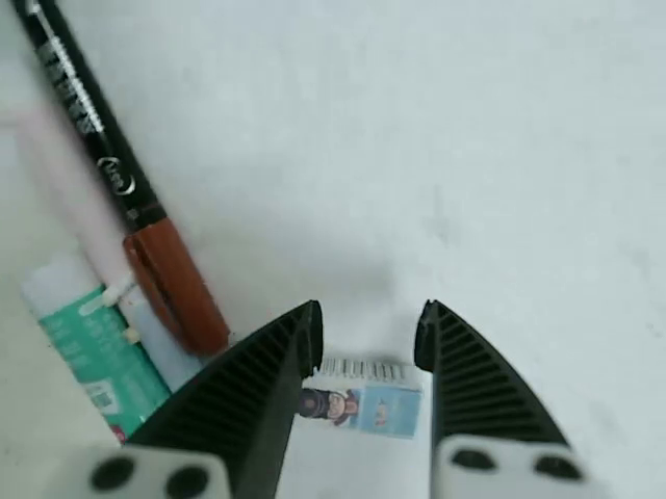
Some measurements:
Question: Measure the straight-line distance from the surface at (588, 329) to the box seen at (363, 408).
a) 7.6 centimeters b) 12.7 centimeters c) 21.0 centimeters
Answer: a)

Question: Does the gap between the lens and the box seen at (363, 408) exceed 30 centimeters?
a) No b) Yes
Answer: a)

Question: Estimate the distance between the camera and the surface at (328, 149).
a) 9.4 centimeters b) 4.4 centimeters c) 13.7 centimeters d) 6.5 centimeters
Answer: c)

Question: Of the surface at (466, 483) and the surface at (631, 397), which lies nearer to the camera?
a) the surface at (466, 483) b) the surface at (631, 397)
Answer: a)

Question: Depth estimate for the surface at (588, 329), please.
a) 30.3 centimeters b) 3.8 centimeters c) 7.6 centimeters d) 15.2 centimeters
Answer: d)

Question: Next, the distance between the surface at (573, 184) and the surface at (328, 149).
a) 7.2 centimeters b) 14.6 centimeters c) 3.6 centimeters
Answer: a)

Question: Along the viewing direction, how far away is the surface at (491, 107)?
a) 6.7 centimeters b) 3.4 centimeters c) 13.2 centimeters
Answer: c)

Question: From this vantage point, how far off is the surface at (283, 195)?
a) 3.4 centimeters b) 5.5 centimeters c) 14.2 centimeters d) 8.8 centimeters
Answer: c)

